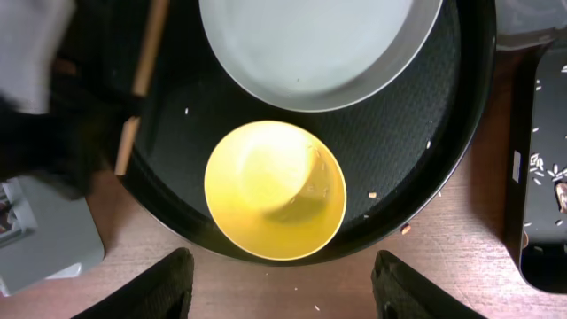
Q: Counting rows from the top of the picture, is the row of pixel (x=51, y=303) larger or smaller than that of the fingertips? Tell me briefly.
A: The row number is larger for pixel (x=51, y=303).
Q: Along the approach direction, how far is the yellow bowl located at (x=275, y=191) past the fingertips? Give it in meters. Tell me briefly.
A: The yellow bowl: 0.174 metres.
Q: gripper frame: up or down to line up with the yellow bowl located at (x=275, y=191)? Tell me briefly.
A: You'd move down.
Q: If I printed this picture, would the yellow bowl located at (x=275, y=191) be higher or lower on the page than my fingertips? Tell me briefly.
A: The yellow bowl located at (x=275, y=191) is higher in the picture.
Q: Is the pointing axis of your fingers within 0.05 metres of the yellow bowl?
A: no
